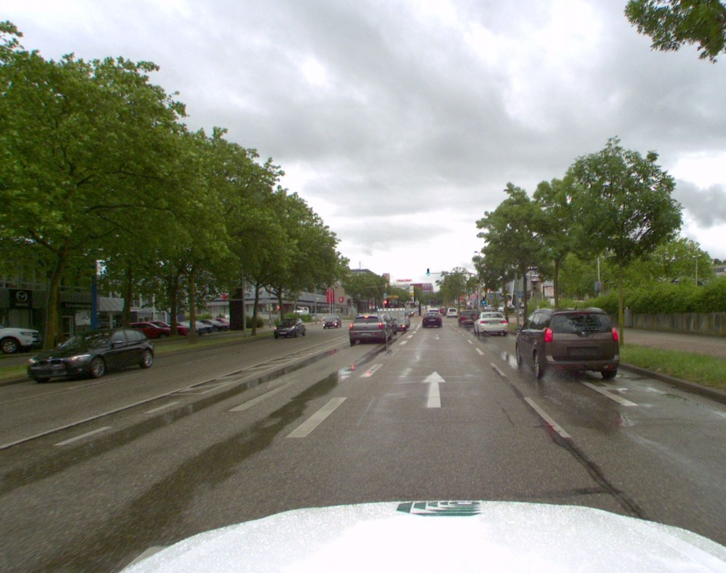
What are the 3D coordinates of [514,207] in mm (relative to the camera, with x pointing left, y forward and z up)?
(-7145, 23119, 3620)

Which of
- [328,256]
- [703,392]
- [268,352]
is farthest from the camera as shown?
[328,256]

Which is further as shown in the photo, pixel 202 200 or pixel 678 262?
pixel 678 262

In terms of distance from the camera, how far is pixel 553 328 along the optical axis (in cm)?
1047

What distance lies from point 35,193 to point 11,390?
578 cm

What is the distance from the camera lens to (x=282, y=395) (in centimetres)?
991

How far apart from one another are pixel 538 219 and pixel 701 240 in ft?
194

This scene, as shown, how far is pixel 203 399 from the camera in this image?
1007 cm

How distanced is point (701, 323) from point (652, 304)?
4.85m

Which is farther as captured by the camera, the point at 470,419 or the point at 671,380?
the point at 671,380

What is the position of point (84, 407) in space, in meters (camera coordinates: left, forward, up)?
(4.87, 9.76, -2.16)

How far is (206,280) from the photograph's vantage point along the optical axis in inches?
1611

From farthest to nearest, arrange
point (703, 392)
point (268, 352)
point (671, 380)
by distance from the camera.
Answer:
1. point (268, 352)
2. point (671, 380)
3. point (703, 392)

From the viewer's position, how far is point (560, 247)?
22.0 m

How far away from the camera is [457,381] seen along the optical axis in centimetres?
1096

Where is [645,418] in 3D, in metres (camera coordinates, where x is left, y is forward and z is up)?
(-3.92, 6.50, -1.81)

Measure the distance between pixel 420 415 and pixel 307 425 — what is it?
165 cm

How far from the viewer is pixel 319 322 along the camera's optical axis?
8081cm

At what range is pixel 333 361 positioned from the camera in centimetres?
1651

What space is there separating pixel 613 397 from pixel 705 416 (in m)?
1.63

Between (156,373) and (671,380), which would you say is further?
(156,373)

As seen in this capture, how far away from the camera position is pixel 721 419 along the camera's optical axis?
20.9ft

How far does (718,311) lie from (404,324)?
23.5m
